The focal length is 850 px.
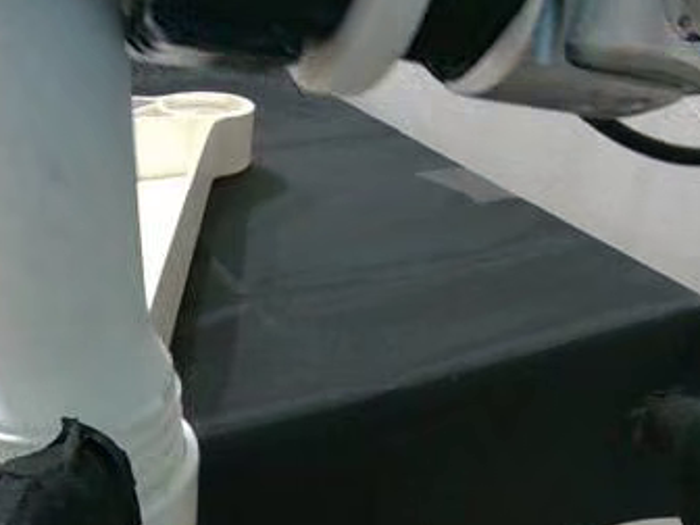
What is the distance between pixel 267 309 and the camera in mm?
331

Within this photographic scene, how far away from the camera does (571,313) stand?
347 millimetres

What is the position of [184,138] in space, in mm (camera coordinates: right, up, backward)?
(-87, 65, -456)

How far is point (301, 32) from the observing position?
14.9 cm

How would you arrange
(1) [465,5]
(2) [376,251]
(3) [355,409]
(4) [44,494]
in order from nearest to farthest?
1. (4) [44,494]
2. (1) [465,5]
3. (3) [355,409]
4. (2) [376,251]

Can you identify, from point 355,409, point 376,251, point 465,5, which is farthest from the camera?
point 376,251

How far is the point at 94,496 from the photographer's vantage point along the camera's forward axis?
9.0 centimetres

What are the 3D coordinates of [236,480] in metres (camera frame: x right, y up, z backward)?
(-0.036, -0.069, -0.263)

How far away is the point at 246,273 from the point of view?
0.362 m

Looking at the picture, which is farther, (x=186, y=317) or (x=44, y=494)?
(x=186, y=317)

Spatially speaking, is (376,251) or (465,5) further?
(376,251)

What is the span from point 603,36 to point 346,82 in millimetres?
49

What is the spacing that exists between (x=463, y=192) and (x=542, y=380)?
0.188 metres

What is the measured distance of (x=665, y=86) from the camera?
173 millimetres

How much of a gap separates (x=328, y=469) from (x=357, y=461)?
0.012 m

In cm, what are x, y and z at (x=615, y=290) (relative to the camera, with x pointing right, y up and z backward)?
(11.6, -1.3, -37.1)

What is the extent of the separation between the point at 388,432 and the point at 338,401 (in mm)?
24

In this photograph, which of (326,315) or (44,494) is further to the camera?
(326,315)

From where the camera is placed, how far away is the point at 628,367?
342mm

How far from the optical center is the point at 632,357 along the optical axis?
0.342m

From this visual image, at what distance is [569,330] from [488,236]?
105 millimetres

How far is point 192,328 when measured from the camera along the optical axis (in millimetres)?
313

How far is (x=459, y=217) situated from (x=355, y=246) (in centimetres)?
7.4
